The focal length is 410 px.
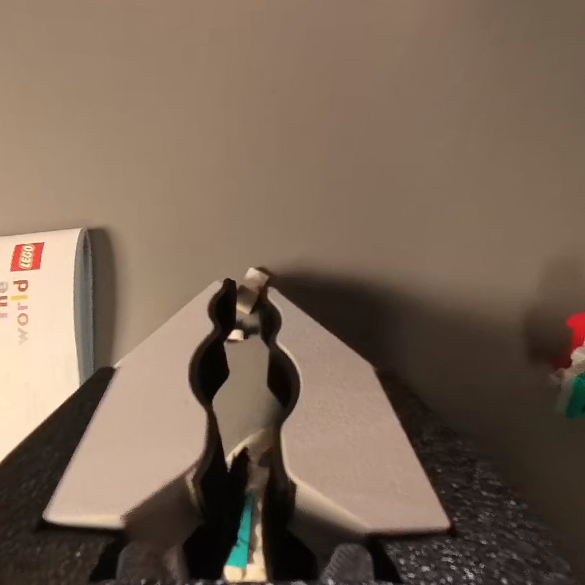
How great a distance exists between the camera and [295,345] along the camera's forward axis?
0.103 metres

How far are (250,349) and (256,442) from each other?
0.034 meters

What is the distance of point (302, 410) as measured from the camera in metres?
0.083

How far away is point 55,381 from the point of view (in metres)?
0.135

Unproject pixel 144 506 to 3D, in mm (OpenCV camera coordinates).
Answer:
(-24, 34, 60)

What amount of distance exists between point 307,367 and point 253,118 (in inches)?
4.66

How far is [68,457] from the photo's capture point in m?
0.067

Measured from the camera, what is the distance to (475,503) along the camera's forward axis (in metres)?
0.068

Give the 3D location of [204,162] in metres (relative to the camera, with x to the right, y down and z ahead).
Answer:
(-0.037, -0.051, 0.169)

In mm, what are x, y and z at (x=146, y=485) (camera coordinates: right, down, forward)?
(-25, 33, 63)

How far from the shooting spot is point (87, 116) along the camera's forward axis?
0.173 m

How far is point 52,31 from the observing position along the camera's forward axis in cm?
18.3

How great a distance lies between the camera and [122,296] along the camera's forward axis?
15.5 centimetres

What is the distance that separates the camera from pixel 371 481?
0.228 feet
